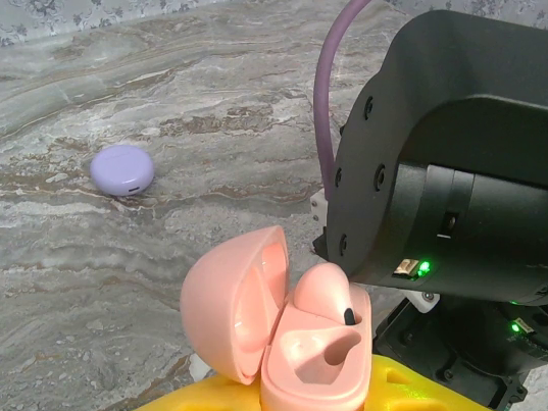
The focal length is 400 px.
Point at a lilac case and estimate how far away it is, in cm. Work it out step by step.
Position in the image: (122, 170)
Edge pixels: (90, 170), (154, 170)
Apparent size = 154 − 90 = 64 px
True size ≈ 4.9 cm
Distance from the camera = focal length × true size / apparent size = 400 × 4.9 / 64 = 30.6 cm
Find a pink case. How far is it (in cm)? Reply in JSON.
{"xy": [312, 393], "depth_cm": 6.7}
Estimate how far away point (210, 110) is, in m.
0.416
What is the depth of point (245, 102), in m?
0.434
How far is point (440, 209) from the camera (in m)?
0.088
